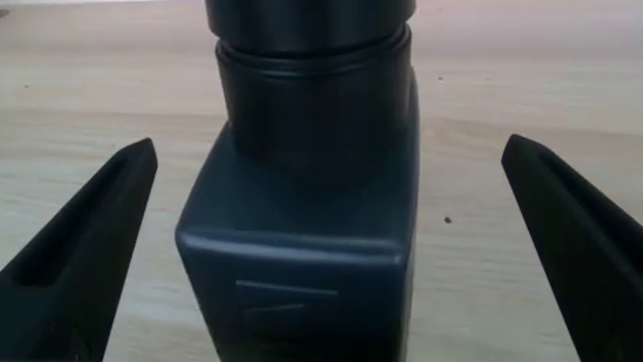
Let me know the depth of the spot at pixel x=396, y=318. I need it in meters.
0.068
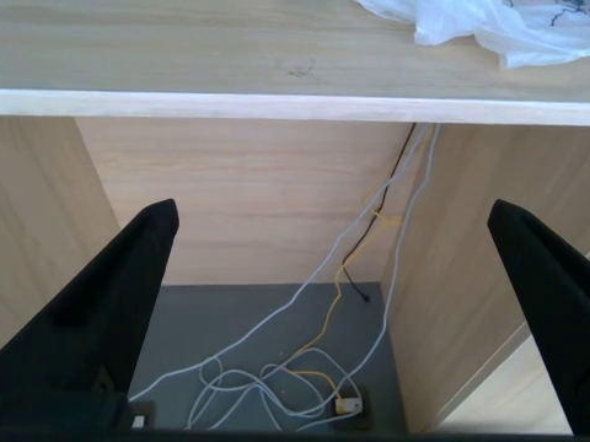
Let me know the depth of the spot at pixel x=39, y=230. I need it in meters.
0.728
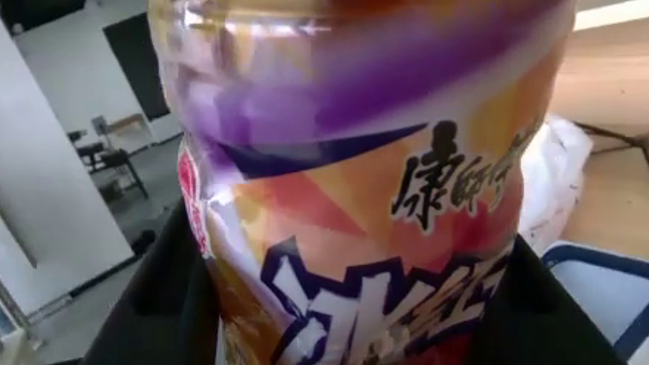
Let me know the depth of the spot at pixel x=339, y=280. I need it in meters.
0.071
